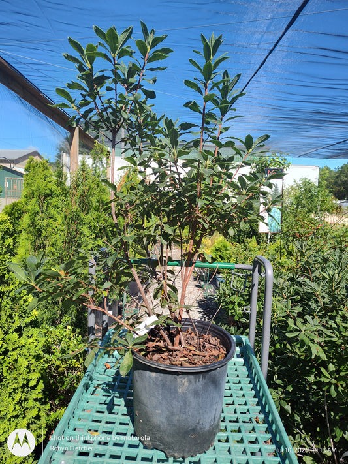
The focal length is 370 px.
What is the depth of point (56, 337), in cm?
262.5
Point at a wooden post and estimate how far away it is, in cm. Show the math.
Pixel: (74, 149)
Edge pixels: (73, 171), (75, 127)
Span in pixels = √((75 − 73)² + (171 − 127)²) = 44 px
Actual span ≈ 59.2 cm
Distance = focal length × actual span / span in pixels = 370 × 59.2 / 44 = 497.8 cm
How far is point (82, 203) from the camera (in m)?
3.770
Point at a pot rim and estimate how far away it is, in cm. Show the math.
Pixel: (194, 367)
Edge pixels: (140, 361), (235, 342)
Span in pixels = √((235 − 140)² + (361 − 342)²) = 97 px
Actual span ≈ 30.2 cm
Distance = focal length × actual span / span in pixels = 370 × 30.2 / 97 = 115.2 cm
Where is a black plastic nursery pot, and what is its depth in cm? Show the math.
Pixel: (181, 400)
Edge pixels: (157, 448), (216, 325)
Span in pixels = √((216 − 157)² + (448 − 325)²) = 136 px
Actual span ≈ 43.5 cm
Distance = focal length × actual span / span in pixels = 370 × 43.5 / 136 = 118.3 cm
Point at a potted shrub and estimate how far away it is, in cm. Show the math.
Pixel: (161, 228)
Edge pixels: (142, 23), (171, 453)
Span in pixels = √((171 − 142)² + (453 − 23)²) = 431 px
Actual span ≈ 151.6 cm
Distance = focal length × actual span / span in pixels = 370 × 151.6 / 431 = 130.1 cm
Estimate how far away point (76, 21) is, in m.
2.934
